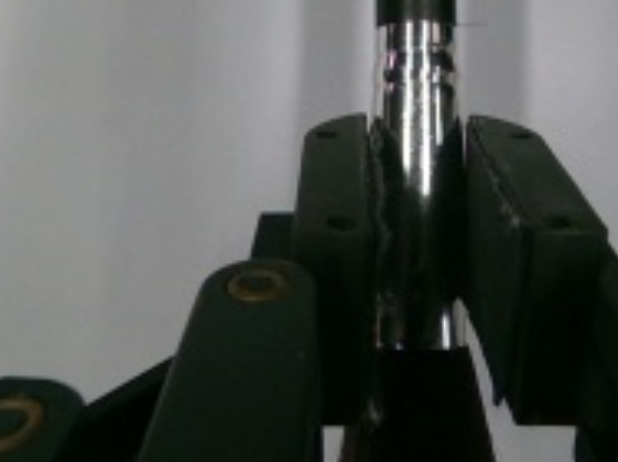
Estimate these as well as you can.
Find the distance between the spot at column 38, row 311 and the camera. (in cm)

14.6 cm.

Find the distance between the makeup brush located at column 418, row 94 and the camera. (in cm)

8.8 cm.

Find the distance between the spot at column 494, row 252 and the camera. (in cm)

8.1 cm.

